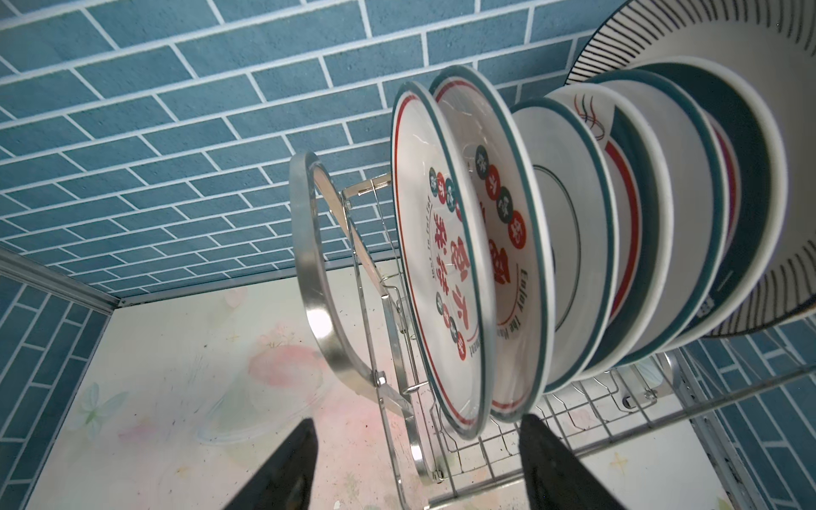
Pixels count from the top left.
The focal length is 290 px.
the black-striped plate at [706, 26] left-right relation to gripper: Right.
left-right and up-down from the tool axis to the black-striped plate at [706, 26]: Right 16.0cm, then up 12.7cm.
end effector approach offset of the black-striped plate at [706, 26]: 13.4cm.
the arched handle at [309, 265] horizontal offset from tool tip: Left 5.5cm.
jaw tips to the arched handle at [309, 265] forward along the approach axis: 7.1cm.
